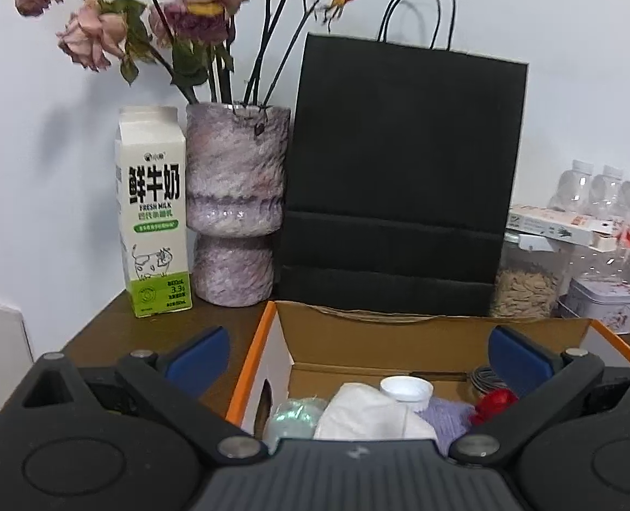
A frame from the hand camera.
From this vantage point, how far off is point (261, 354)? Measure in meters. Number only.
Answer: 0.291
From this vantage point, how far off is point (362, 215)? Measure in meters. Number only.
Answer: 0.451
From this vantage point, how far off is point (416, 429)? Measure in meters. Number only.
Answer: 0.245
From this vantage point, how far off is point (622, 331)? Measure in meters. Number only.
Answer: 0.449
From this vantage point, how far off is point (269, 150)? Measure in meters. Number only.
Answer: 0.440
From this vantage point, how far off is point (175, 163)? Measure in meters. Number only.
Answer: 0.416
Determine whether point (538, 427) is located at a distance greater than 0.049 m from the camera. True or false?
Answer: True
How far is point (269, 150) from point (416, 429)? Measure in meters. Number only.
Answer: 0.325
